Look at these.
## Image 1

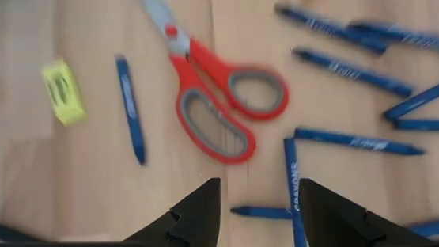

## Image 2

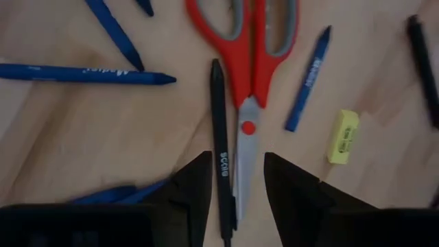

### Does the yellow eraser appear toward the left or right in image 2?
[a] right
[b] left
[a]

